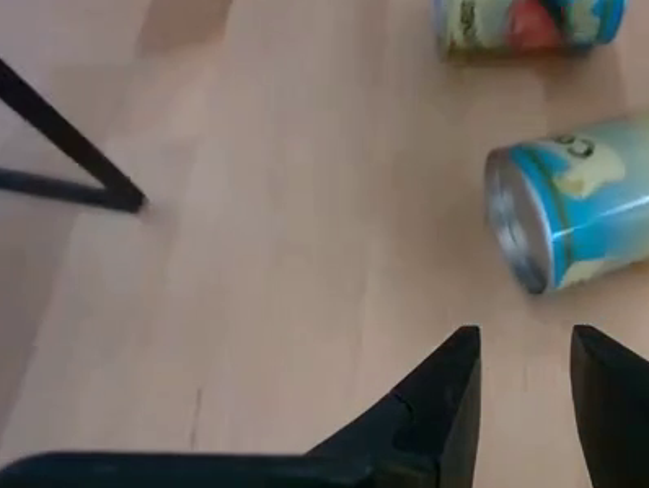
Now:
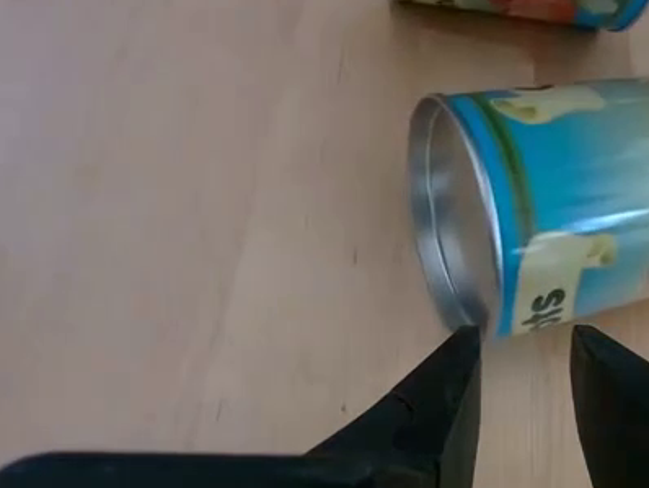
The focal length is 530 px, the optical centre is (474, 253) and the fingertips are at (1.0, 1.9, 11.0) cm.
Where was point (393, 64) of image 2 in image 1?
[449, 99]
